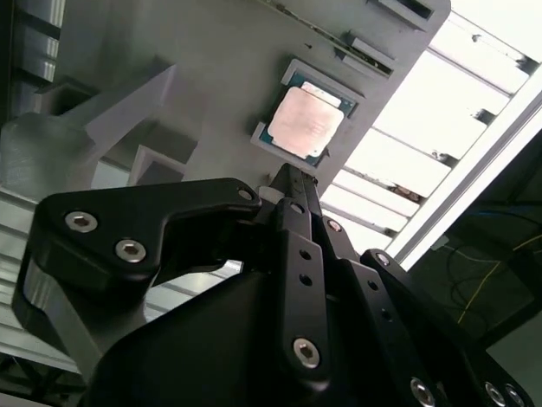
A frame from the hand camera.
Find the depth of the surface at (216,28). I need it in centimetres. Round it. 22 cm
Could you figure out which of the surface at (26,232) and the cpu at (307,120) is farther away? the surface at (26,232)
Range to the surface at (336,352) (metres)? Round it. 0.08 m
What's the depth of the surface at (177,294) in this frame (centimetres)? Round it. 36 cm
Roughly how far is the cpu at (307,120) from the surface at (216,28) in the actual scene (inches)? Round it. 3 in
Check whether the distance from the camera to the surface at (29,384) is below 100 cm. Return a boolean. false
